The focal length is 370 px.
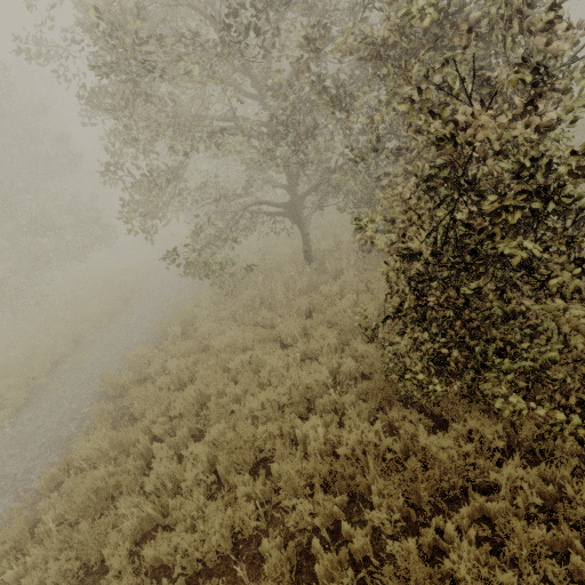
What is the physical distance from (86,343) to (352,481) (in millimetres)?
11335

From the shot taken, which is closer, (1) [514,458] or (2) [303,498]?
(1) [514,458]

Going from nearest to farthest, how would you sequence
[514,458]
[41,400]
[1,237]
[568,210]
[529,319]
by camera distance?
[568,210], [529,319], [514,458], [41,400], [1,237]

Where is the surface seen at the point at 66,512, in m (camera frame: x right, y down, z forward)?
(-3.50, 3.41, 5.35)

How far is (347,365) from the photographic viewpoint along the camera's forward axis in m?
6.58

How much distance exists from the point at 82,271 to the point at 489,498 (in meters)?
27.9

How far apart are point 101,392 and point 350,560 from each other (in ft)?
24.0

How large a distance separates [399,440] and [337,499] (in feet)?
4.27

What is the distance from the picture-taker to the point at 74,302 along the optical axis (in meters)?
16.3

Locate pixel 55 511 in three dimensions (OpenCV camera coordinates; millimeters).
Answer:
(-3616, 3335, 5251)

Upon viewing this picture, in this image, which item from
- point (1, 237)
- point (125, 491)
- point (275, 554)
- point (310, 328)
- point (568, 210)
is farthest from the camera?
point (1, 237)

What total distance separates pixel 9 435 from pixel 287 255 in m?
10.3

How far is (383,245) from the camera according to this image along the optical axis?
3.64 m

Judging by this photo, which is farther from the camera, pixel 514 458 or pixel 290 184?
pixel 290 184

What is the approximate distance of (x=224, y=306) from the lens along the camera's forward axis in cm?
1088

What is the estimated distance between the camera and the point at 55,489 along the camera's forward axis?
5995 millimetres

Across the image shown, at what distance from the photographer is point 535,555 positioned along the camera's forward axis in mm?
3425

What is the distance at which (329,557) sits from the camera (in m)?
3.64

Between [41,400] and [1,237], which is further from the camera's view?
[1,237]

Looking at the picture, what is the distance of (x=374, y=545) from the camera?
12.9ft

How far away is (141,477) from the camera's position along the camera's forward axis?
18.1ft

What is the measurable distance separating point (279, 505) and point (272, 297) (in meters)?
6.56

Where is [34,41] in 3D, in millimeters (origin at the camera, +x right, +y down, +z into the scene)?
(-5757, -5582, 7958)
